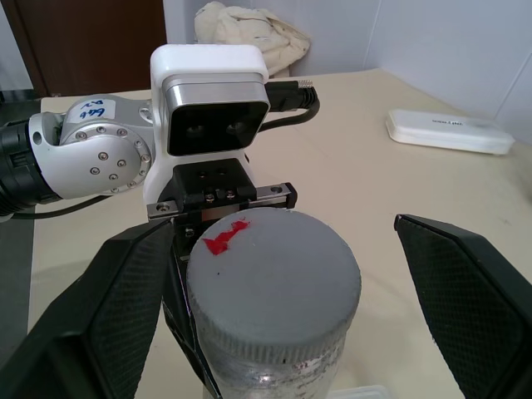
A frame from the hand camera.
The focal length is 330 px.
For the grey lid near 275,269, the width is 47 millimetres.
